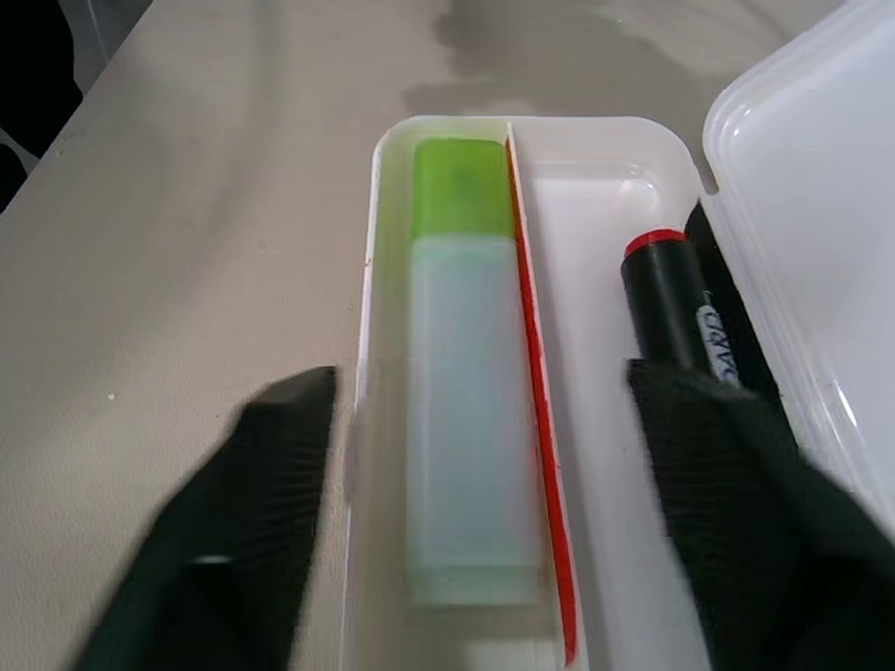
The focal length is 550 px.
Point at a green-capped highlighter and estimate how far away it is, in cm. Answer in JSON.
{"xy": [473, 513], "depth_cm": 10.8}
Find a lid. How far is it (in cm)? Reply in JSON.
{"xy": [462, 175], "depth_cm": 14.7}
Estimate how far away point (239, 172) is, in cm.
17.4
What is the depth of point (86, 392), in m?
0.137
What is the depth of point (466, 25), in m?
0.215
